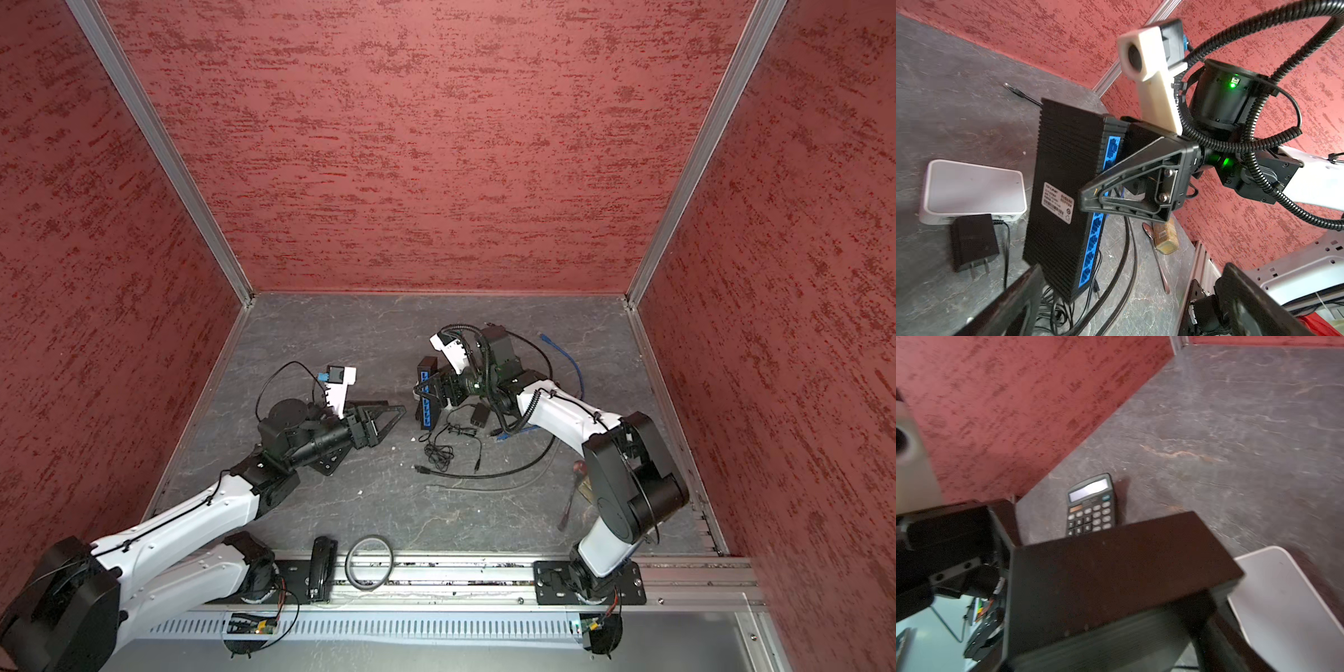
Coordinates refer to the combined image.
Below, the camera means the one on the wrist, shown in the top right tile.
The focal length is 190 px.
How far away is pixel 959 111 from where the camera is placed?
32.3 centimetres

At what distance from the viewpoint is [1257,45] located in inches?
22.17

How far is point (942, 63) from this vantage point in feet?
1.15

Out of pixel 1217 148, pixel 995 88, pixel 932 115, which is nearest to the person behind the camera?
pixel 1217 148

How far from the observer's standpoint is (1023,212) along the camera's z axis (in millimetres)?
280

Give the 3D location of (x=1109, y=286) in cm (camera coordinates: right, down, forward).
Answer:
(-1.6, 19.4, 33.4)

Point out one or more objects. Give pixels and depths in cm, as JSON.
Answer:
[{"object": "black switch", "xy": [1062, 150], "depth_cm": 14.2}]

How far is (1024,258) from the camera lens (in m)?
0.17

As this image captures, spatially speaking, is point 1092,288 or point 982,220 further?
point 1092,288

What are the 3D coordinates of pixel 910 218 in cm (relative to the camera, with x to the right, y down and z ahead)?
(-21.9, 4.9, 21.4)

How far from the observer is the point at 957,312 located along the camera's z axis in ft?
0.65

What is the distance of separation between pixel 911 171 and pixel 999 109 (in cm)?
18.4

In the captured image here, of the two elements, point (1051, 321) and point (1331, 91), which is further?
point (1331, 91)

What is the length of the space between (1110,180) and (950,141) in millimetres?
287

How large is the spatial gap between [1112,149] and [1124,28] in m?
0.70

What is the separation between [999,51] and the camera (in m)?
0.51

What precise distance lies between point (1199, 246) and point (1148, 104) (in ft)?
2.25

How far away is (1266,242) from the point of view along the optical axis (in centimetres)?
60.9
